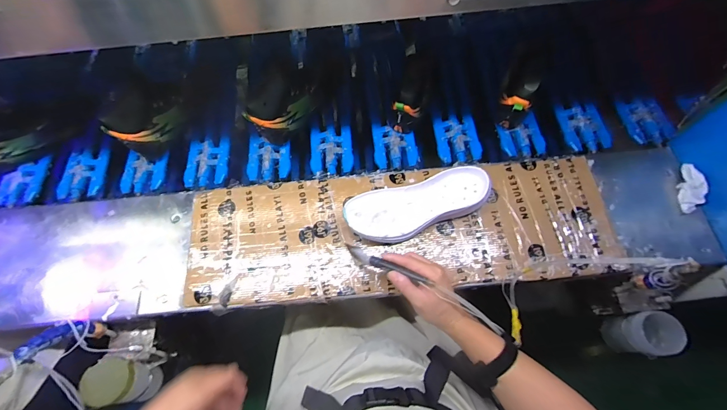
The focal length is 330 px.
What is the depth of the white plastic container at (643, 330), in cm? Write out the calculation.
Endpoints: (601, 335), (686, 330)
Physical span ≈ 16.3 cm
Span in pixels = √((686 - 601)² + (335 - 330)²) = 85 px
Depth = focal length × physical span / span in pixels = 330 × 16.3 / 85 = 63.3 cm
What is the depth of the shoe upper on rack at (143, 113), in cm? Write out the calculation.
Endpoints: (97, 118), (188, 118)
Physical span ≈ 19.2 cm
Span in pixels = 188 - 97 = 91 px
Depth = focal length × physical span / span in pixels = 330 × 19.2 / 91 = 69.6 cm
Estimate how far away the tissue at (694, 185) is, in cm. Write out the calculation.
Endpoints: (689, 163), (689, 213)
Physical span ≈ 9.4 cm
Span in pixels = 213 - 163 = 50 px
Depth = focal length × physical span / span in pixels = 330 × 9.4 / 50 = 62.0 cm
